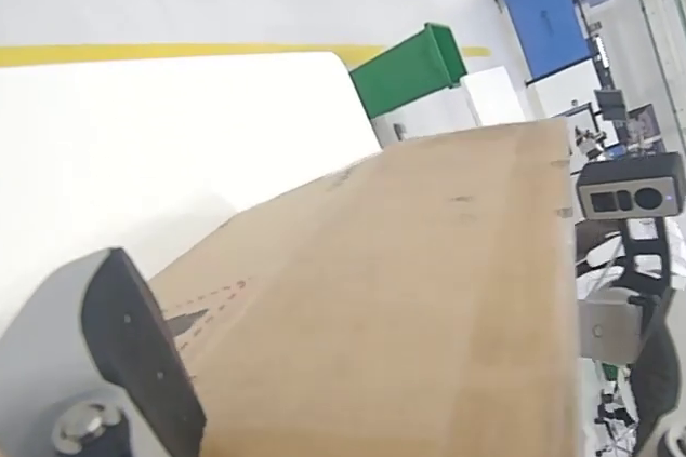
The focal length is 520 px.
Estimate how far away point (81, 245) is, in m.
0.310
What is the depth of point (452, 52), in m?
2.026
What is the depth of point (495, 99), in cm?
192.1
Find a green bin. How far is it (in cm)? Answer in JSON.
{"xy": [411, 66], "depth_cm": 198.1}
